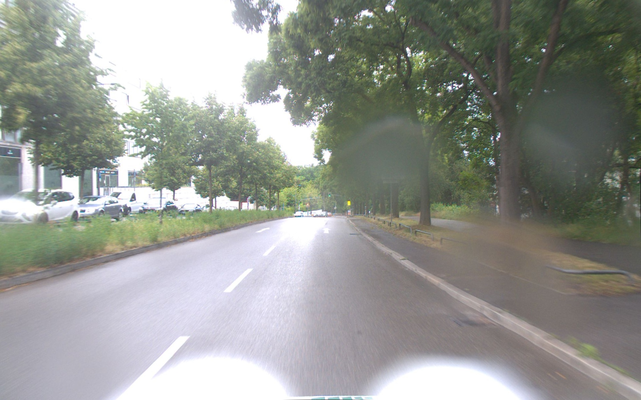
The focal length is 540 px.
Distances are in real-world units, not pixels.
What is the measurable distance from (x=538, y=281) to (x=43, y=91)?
10219mm

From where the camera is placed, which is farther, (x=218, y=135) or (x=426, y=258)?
(x=218, y=135)

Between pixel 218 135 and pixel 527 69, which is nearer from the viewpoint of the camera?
pixel 527 69

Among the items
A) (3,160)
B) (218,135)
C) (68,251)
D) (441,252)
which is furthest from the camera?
(3,160)

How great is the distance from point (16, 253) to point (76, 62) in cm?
484

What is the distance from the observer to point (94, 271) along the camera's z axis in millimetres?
11572

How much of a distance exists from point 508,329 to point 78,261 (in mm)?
9122

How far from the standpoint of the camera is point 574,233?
62.1ft

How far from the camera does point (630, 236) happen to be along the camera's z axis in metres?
15.3

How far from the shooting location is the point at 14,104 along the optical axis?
35.2ft

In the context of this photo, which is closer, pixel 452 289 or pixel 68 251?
pixel 452 289

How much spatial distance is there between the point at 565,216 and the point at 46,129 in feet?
65.3

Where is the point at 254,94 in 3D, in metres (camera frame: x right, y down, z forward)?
(-2.89, -3.97, 21.84)

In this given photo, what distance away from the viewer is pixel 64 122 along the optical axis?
12.2m

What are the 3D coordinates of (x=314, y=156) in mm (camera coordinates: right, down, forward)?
(-923, -3204, 45429)

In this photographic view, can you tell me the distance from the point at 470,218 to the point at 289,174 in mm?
26134

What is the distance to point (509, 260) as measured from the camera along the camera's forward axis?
1091 cm

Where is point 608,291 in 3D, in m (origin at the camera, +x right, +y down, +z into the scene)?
(4.06, 1.30, 7.74)

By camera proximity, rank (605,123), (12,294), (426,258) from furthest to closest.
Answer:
1. (605,123)
2. (426,258)
3. (12,294)

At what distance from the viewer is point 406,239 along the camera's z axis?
64.2 feet

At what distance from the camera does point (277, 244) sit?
18.3m

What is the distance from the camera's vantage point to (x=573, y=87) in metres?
18.1

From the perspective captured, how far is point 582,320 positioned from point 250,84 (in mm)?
17895
